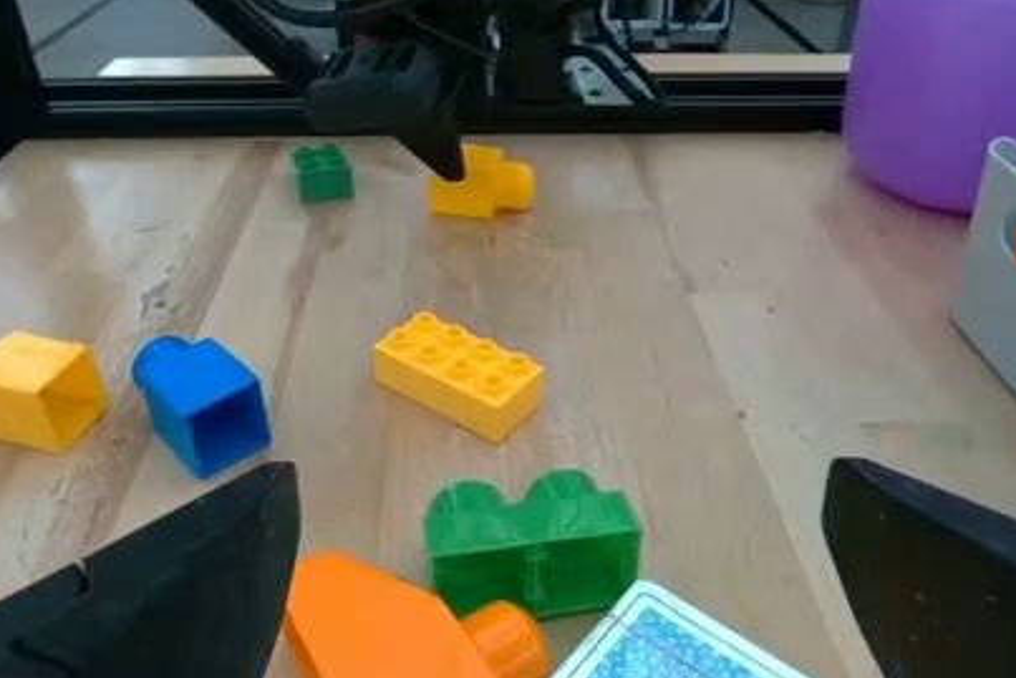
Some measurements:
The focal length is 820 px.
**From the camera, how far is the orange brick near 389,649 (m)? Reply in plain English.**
The distance from the camera to the orange brick near 389,649 is 0.209 metres.

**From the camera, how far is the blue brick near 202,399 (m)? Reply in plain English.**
The distance from the camera to the blue brick near 202,399 is 0.289 metres.

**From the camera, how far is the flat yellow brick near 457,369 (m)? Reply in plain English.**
The distance from the camera to the flat yellow brick near 457,369 is 0.322 metres.

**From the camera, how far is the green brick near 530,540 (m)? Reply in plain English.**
The distance from the camera to the green brick near 530,540 is 0.238 metres.

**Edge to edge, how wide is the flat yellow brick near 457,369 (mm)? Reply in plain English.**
Edge to edge, the flat yellow brick near 457,369 spans 36 millimetres.

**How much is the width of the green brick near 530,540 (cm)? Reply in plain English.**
Side to side, the width of the green brick near 530,540 is about 4.0 centimetres.

